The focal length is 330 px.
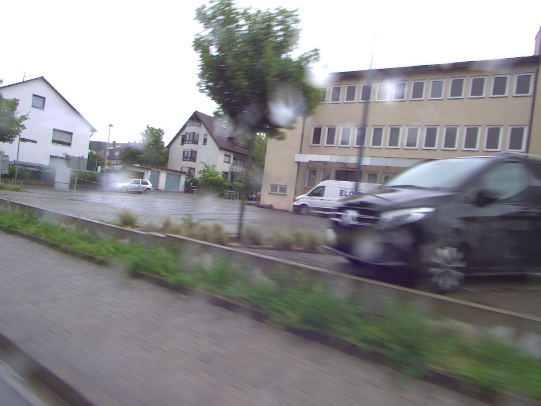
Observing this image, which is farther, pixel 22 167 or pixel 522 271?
pixel 22 167

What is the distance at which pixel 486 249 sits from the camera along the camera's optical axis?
407cm

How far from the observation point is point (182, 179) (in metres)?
46.4

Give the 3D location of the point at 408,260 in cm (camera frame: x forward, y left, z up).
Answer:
(382, -160, -64)

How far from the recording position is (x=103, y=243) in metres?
6.31

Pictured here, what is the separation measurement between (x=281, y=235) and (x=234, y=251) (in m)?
1.40

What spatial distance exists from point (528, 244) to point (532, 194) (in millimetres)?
697

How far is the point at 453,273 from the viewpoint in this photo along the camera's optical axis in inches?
155

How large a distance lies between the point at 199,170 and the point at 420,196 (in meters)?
51.8

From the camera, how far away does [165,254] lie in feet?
18.7

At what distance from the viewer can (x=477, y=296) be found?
13.5ft

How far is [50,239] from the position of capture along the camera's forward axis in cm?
696

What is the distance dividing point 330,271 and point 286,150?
75.1 ft

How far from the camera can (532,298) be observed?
13.9ft

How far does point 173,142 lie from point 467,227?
58537 millimetres

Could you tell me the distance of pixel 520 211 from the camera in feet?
14.2

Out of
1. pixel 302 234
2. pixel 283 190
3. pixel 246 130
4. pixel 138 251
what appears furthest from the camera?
pixel 283 190

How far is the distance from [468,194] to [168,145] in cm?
5899

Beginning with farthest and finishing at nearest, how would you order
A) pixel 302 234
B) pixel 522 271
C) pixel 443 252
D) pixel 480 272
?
pixel 302 234
pixel 522 271
pixel 480 272
pixel 443 252

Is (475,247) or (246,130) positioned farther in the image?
(246,130)

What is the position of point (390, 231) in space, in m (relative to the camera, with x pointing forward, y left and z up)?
(4.00, -1.46, -0.34)

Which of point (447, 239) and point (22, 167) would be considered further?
point (22, 167)

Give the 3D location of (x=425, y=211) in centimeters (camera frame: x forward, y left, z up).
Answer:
(396, -187, -10)
